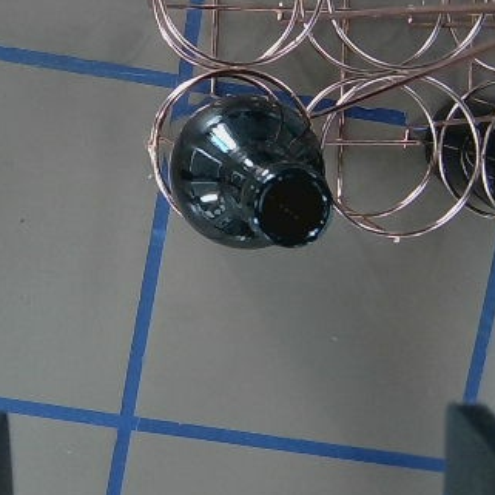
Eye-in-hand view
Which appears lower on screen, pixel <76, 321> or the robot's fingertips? the robot's fingertips
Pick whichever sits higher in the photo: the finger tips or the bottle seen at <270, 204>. the bottle seen at <270, 204>
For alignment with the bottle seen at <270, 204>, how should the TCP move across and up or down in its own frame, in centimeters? 2.0 to the right, 3.8 up
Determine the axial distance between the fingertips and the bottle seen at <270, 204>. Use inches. 2.8
